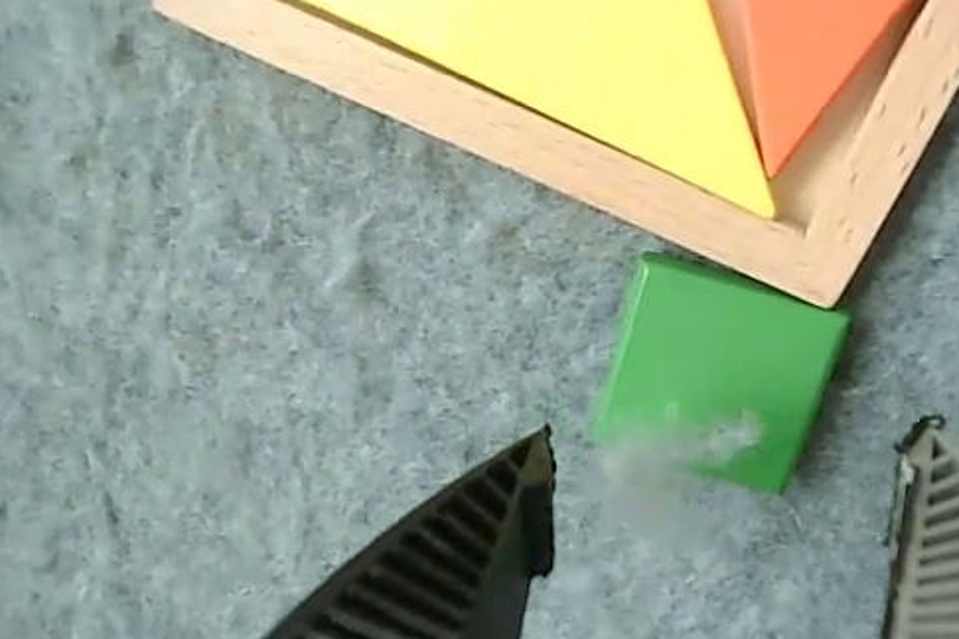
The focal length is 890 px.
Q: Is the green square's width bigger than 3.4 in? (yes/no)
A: no
